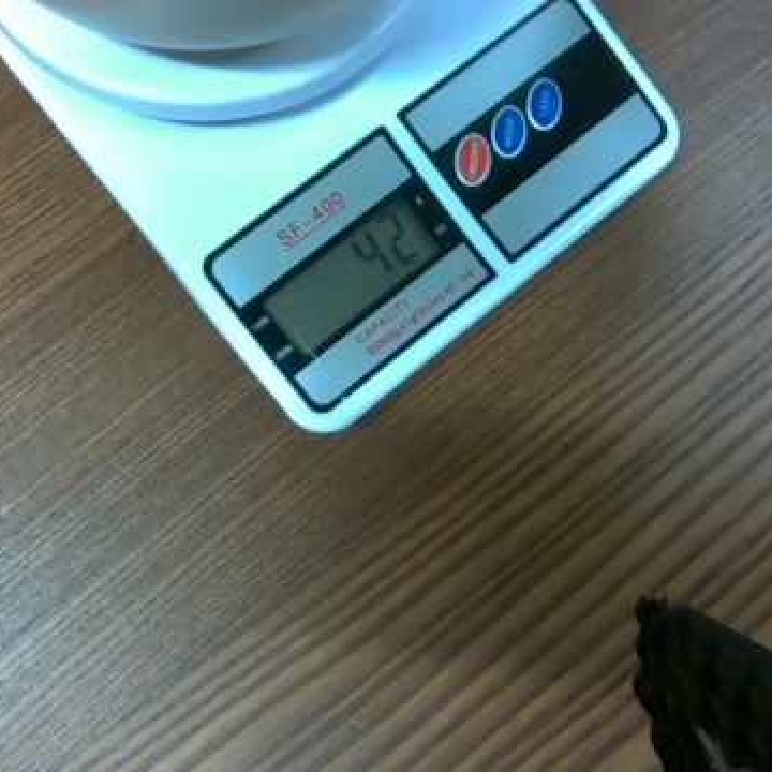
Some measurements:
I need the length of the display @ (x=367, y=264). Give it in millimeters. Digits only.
51
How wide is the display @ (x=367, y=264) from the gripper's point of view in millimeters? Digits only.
20
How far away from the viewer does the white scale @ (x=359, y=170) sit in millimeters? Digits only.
202
